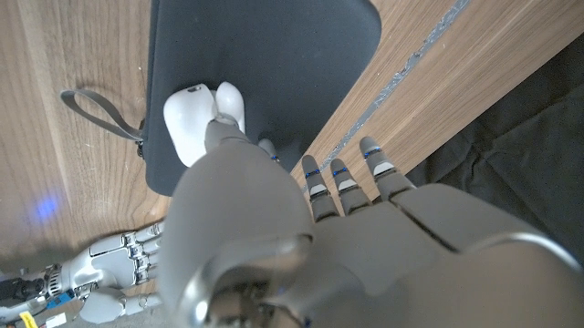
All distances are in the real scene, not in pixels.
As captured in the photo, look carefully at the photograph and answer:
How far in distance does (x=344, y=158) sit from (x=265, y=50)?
28.5 cm

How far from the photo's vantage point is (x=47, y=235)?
320 mm

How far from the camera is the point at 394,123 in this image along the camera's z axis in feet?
1.155

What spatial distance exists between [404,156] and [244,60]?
1.398ft

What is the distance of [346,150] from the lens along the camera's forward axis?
37.1 cm

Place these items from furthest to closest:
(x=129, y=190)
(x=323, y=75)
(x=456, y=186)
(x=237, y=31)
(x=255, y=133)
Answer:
(x=456, y=186), (x=129, y=190), (x=255, y=133), (x=323, y=75), (x=237, y=31)

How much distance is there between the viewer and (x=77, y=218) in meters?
0.312

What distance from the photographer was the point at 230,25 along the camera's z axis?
0.394 ft

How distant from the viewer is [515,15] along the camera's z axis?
258 mm

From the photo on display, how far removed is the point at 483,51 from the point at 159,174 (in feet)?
1.436

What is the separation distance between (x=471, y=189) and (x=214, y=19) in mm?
524

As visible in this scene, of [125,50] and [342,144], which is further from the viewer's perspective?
[342,144]

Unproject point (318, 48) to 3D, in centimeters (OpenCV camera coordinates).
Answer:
(2.2, -7.9, 14.4)

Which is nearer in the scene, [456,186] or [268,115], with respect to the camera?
[268,115]

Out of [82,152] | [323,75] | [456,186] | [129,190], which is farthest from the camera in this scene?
[456,186]

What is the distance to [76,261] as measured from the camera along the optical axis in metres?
0.326

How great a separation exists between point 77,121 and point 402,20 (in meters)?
0.360

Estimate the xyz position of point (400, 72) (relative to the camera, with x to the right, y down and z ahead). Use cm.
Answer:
(15.2, -12.0, 27.4)

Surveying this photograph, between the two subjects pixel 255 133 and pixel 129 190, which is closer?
pixel 255 133

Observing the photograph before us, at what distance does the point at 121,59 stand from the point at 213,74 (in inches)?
4.43

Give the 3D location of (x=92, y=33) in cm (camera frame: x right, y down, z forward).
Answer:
(-15.7, -10.1, 16.3)

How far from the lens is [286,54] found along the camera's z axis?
0.141 m

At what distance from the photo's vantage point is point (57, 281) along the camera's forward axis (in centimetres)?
31.4
